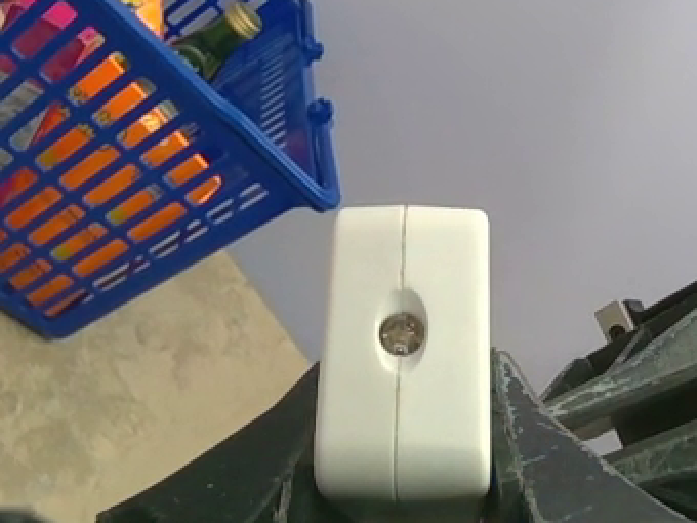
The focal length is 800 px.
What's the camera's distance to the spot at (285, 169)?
43.6 centimetres.

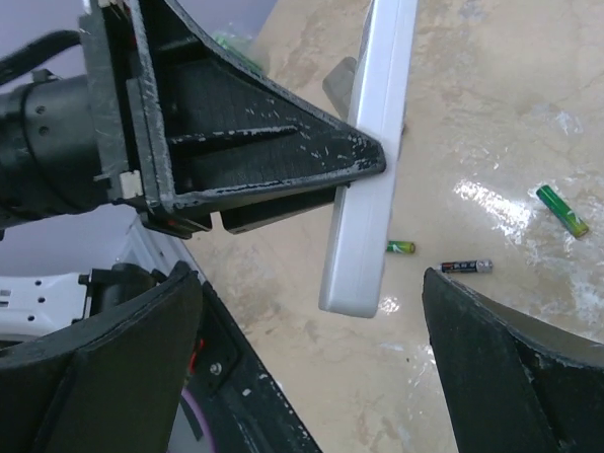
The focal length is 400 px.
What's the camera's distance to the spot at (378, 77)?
16.3 centimetres.

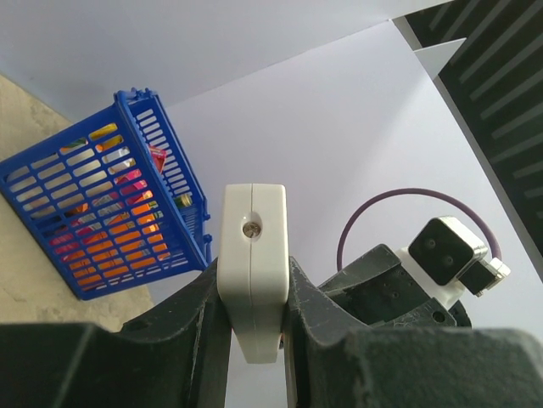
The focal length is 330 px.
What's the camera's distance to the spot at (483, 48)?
294.7 centimetres.

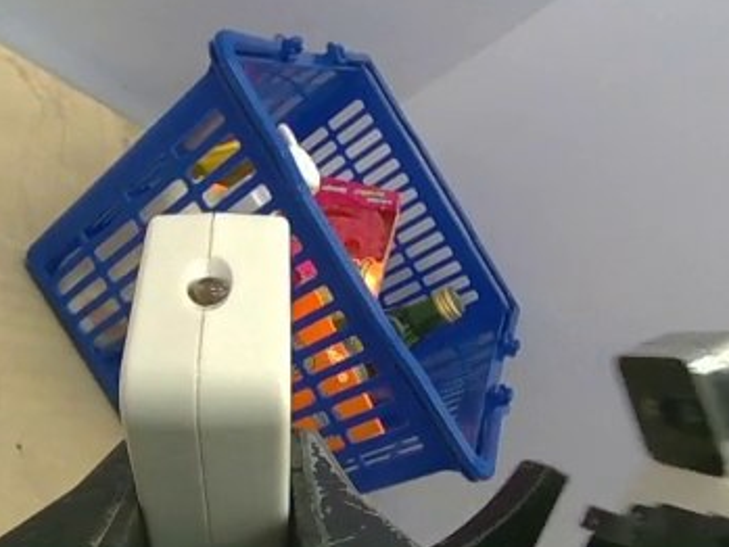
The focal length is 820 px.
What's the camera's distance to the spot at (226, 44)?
43.1 centimetres.

